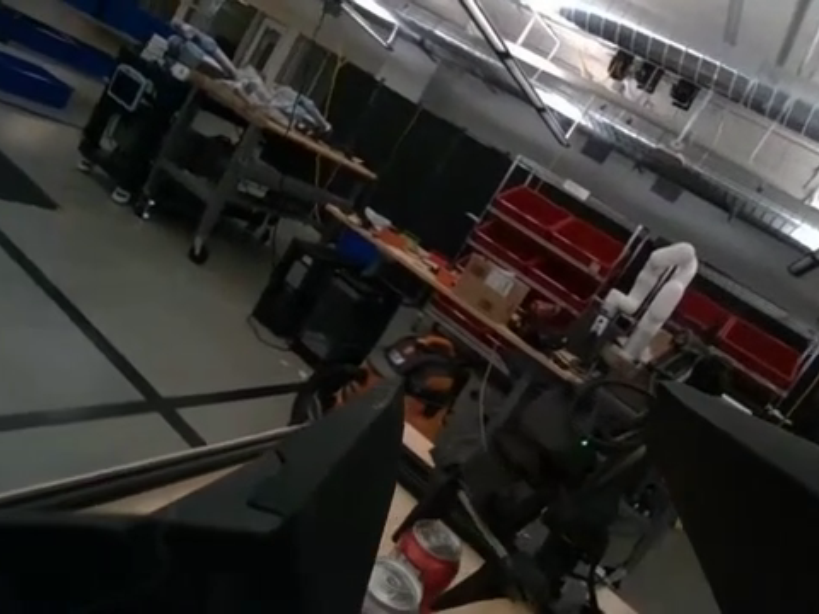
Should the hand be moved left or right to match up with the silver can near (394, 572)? Left.
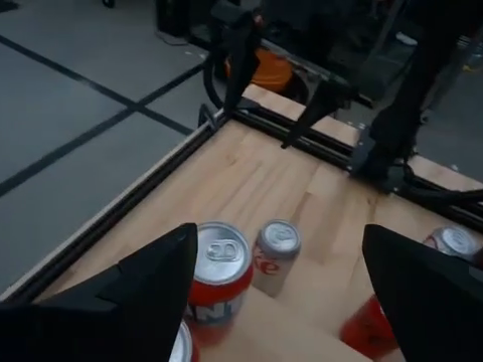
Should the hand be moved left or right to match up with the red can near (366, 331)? Right.
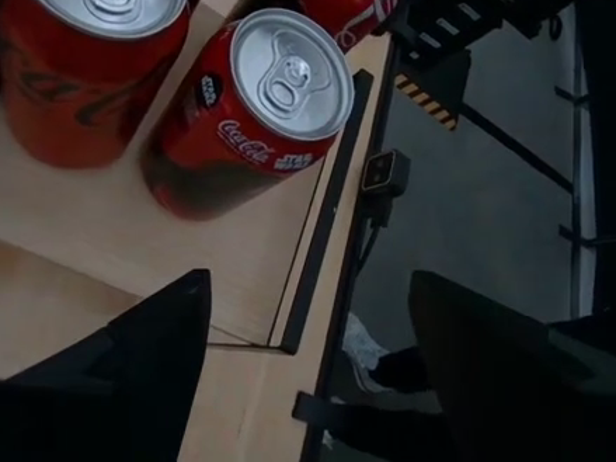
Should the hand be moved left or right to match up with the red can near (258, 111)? Left.
